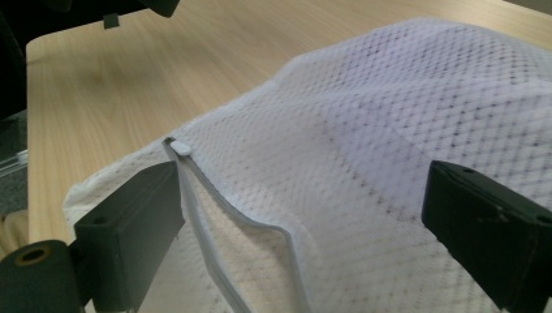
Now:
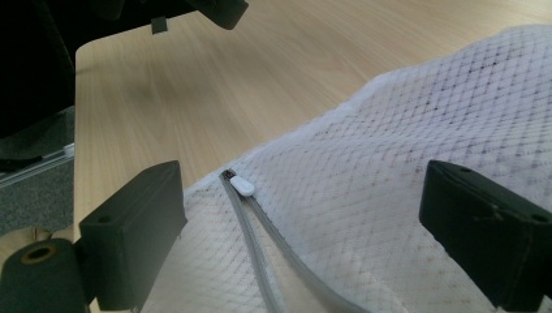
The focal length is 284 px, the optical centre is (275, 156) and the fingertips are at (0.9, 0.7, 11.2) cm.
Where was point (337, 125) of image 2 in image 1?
[262, 98]
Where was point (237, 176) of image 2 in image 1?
[176, 141]
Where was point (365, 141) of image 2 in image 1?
[283, 107]
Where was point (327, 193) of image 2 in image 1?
[252, 150]
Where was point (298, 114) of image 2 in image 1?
[233, 92]
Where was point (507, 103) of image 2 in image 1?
[391, 74]
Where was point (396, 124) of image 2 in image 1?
[307, 94]
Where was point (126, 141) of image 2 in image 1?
[79, 121]
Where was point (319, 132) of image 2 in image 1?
[247, 104]
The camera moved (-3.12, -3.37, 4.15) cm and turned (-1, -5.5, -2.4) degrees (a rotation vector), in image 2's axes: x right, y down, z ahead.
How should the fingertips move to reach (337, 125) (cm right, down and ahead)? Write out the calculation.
In image 1: (262, 98)
Lens distortion: small
Without the rotation = (262, 98) rotated by (1, 5.5, 2.4) degrees = (292, 93)
Shift in x = 292 - 337 = -45 px
Pixels from centre = 292 - 275 = 17 px
Depth = (focal length · move right - pixels from centre · move ahead) / shift = (284 · (-3.12) - 17 · 4.15) / (-45) = (-886.08 - 70.55) / (-45) = -956.63 / (-45) = 21.3 cm
Right of the camera = (x - centre x) · depth / focal length = (337 - 275) · 21.3 / 284 = 4.7 cm
Down from the camera = (y - centre y) · depth / focal length = (125 - 156) · 21.3 / 284 = -2.3 cm
Offset = (right, down, depth) - fingertips = (4.7, -2.3, 21.3) - (0.9, 0.7, 11.2) = (3.8, -3.0, 10.1) cm
If I closed now, would that point be between the fingertips? no
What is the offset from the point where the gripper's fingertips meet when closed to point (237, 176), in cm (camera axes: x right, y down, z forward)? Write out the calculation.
In image 1: (176, 141)
Lens distortion: small
Without the rotation = (176, 141) rotated by (1, 5.5, 2.4) degrees = (206, 133)
Shift in y = 133 - 176 = -43 px
Pixels from centre = 133 - 156 = -23 px
Depth = (focal length · move down - pixels from centre · move ahead) / shift = (284 · (-3.37) - (-23) · 4.15) / (-43) = (-957.08 - (-95.45)) / (-43) = -861.63 / (-43) = 20.0 cm
Right of the camera = (x - centre x) · depth / focal length = (237 - 275) · 20.0 / 284 = -2.7 cm
Down from the camera = (y - centre y) · depth / focal length = (176 - 156) · 20.0 / 284 = 1.4 cm
Offset = (right, down, depth) - fingertips = (-2.7, 1.4, 20.0) - (0.9, 0.7, 11.2) = (-3.6, 0.7, 8.8) cm
If I closed now, would that point be between the fingertips? no
